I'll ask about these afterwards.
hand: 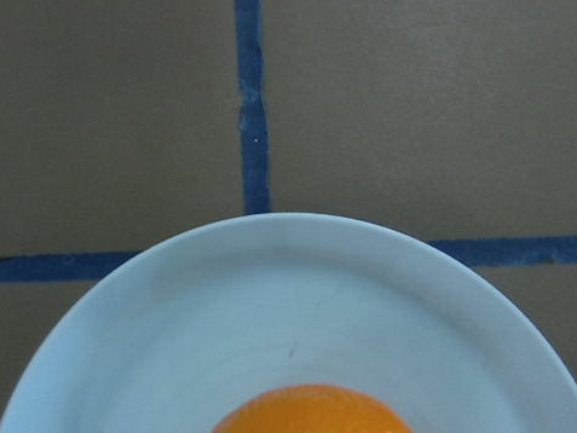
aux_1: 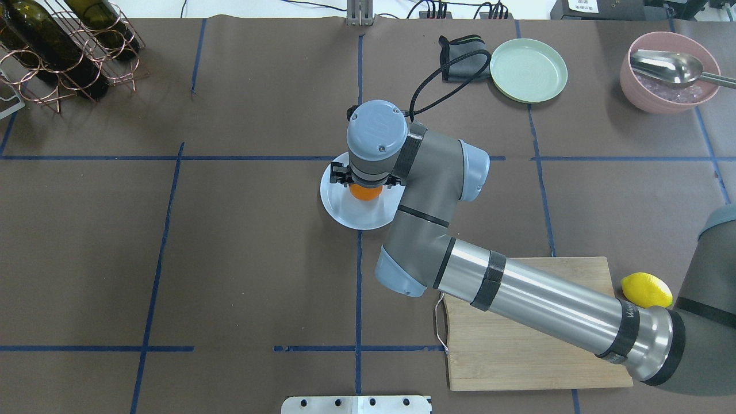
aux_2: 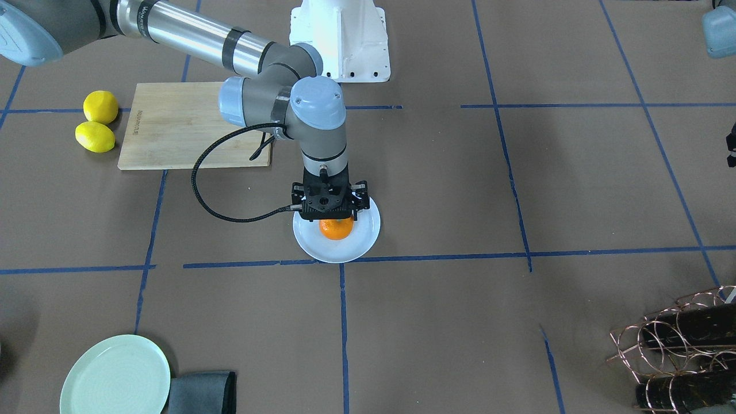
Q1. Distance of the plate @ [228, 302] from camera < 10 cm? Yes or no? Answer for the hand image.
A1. No

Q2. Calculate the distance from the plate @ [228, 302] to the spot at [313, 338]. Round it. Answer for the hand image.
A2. 3 cm

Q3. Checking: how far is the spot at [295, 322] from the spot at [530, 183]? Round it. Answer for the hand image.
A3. 10 cm

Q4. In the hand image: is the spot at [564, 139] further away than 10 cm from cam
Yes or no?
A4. Yes

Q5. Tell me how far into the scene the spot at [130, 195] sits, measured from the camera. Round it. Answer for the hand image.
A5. 20 cm

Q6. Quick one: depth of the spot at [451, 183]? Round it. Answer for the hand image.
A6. 20 cm

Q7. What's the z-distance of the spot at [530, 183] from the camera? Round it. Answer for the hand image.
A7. 20 cm

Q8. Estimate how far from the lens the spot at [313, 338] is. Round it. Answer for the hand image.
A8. 19 cm

